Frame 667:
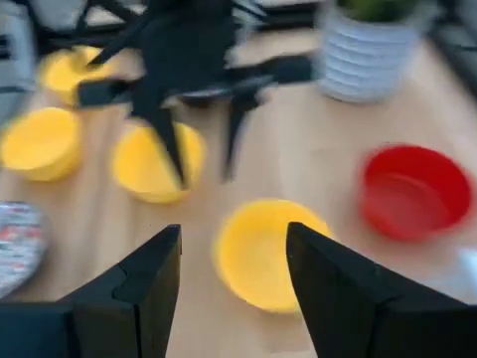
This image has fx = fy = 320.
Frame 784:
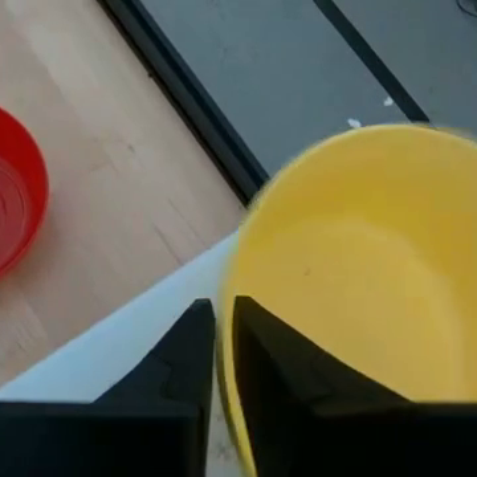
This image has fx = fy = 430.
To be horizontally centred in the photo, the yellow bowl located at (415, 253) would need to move left.
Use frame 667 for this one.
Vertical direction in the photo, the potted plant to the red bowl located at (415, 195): down.
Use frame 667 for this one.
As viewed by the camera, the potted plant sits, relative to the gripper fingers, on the right.
